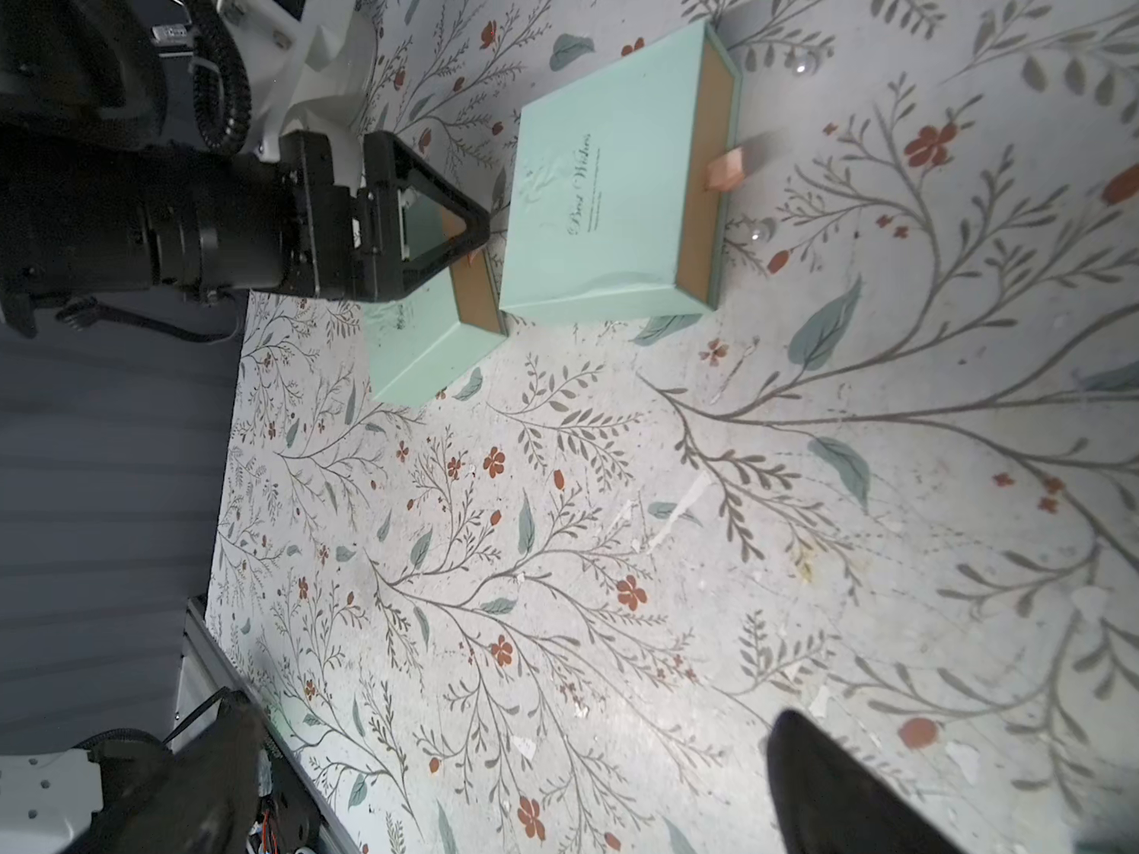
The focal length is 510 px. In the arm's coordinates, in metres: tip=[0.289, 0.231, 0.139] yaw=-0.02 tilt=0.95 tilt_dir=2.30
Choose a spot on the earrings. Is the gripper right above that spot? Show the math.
Earrings: pixel (757, 231)
Spot straight below the gripper: (763, 647)
Gap right in the picture ~ 0.011 m
Gap up in the picture ~ 0.144 m
Picture right, in the arm's axes = (cos(yaw), sin(yaw)) = (cos(-0.02), sin(-0.02)) = (1.000, -0.020)
Picture up, in the arm's axes = (-sin(yaw), cos(yaw)) = (0.020, 1.000)
Move = gap right * picture right + gap up * picture up = 0.011 * (1.000, -0.020) + 0.144 * (0.020, 1.000) = (0.014, 0.144) m
Goal = tip + move = (0.289, 0.231) + (0.014, 0.144) = (0.303, 0.375) m
Length of the move = sqrt(0.014**2 + 0.144**2) = 0.145 m
Lined up (within 0.02 m)? 0.145 >= 0.02, so no
